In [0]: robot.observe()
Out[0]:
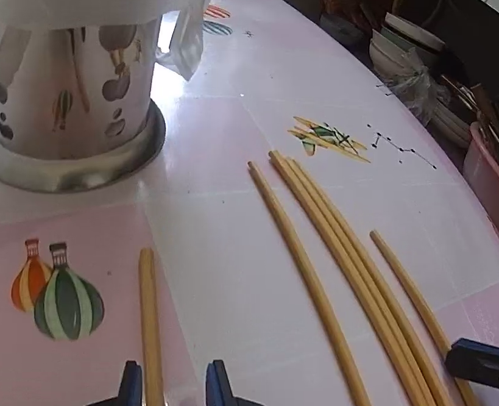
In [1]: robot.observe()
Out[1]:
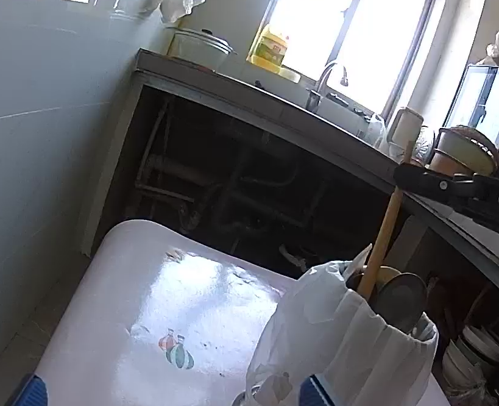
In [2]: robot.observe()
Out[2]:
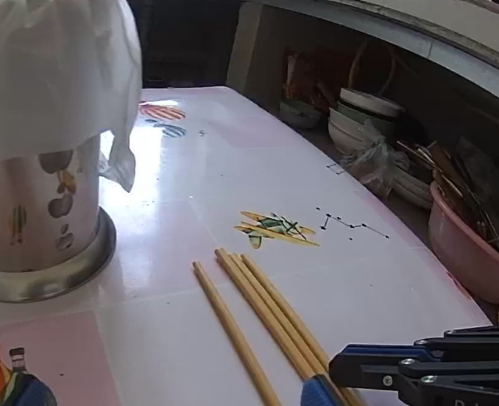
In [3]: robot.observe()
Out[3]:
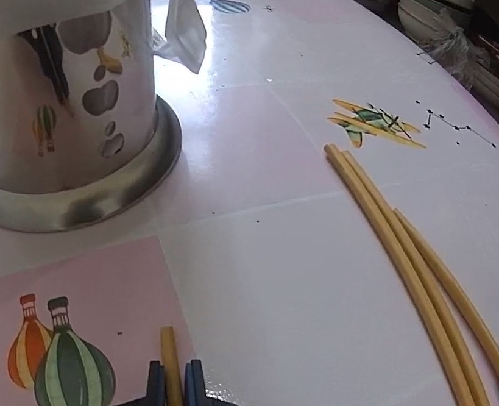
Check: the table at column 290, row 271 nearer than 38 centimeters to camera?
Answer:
yep
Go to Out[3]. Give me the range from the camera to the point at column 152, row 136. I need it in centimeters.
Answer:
~17.6 centimeters
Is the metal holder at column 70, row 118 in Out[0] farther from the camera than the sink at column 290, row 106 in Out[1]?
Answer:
nope
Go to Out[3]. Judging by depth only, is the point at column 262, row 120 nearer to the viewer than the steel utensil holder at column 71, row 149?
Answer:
nope
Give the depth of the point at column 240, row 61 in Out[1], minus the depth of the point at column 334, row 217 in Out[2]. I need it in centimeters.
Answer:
127.7 centimeters
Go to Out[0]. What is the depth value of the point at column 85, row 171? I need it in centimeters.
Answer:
~18.3 centimeters
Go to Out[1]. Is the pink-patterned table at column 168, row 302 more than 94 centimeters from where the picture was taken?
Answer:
nope
